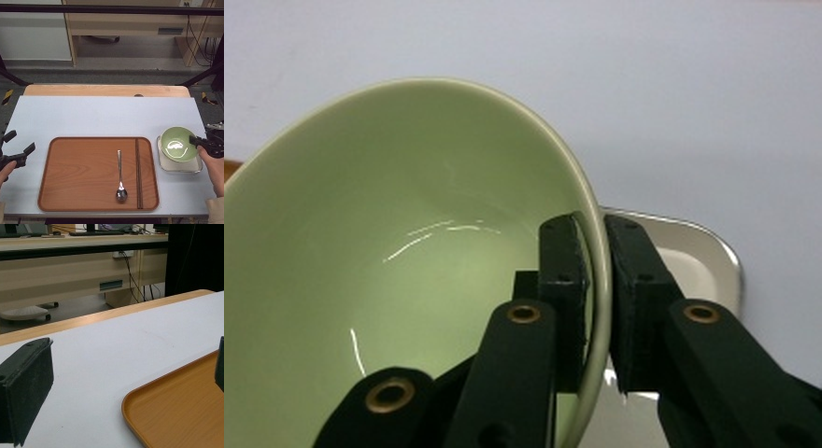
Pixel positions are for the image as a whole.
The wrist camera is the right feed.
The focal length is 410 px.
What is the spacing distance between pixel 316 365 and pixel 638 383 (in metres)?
0.133

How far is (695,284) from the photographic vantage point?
0.193 meters

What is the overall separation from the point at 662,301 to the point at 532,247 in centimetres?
9.0

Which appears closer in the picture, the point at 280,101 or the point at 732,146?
the point at 732,146

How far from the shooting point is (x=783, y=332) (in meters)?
0.175

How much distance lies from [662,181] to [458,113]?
0.137 metres

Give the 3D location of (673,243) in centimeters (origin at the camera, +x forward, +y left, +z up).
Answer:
(19.9, -7.6, -1.0)

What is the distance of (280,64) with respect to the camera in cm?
37.5

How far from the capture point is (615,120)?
26.1cm

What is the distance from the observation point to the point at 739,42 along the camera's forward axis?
0.909 ft

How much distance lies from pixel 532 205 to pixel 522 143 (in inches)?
1.26

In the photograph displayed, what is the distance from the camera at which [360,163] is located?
0.164 m

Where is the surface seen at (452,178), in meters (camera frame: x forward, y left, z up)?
(0.169, 0.028, 0.019)

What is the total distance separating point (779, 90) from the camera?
0.812 feet

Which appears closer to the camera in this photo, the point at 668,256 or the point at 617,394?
the point at 617,394

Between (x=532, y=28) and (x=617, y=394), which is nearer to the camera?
(x=617, y=394)

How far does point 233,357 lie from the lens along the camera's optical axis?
0.135 metres
